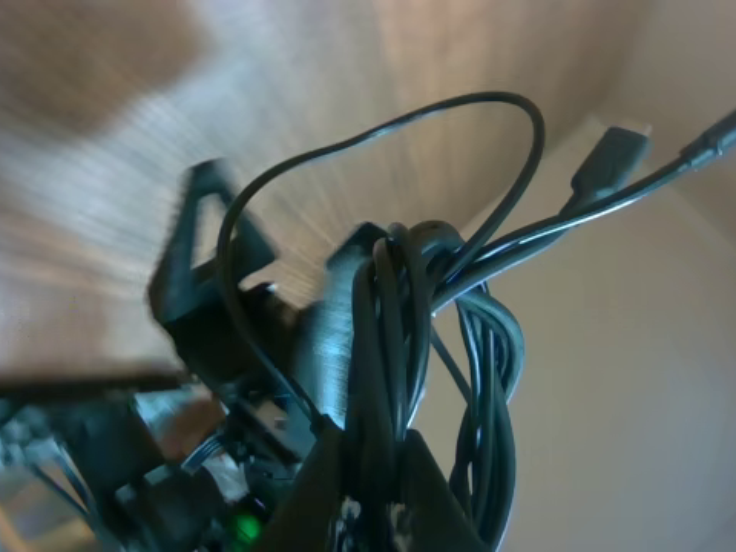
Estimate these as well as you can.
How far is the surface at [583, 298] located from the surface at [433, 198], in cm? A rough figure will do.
approx 38cm
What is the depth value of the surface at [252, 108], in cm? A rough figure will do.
Somewhere near 30cm.
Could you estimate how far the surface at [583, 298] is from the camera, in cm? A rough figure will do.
That's 86cm.
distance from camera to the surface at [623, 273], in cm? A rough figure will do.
Close to 86cm.
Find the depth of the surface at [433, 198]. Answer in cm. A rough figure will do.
The depth is 67cm.
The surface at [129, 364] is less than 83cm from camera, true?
yes
